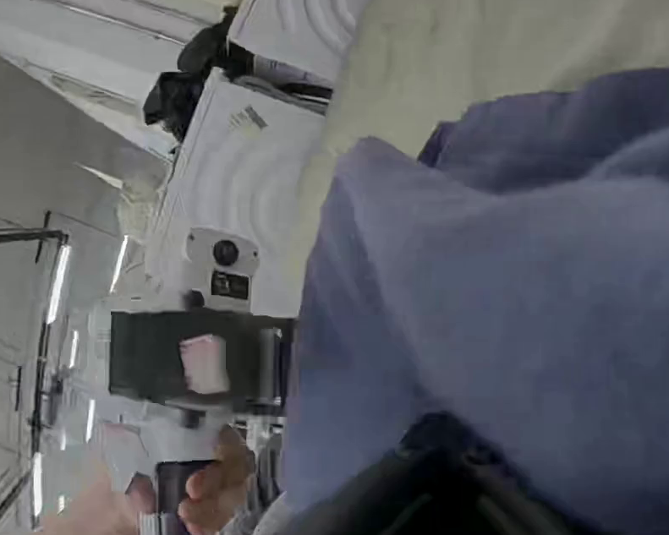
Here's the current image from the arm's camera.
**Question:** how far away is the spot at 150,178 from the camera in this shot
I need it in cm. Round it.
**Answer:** Somewhere near 146 cm.

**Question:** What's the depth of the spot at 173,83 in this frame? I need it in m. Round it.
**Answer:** It's 1.25 m away.

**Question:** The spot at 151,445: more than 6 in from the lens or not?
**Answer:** yes

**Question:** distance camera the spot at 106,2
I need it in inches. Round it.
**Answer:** 76 in.

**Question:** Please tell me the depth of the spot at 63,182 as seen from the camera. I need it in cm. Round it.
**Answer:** The depth is 531 cm.

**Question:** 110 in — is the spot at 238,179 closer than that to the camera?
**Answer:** yes

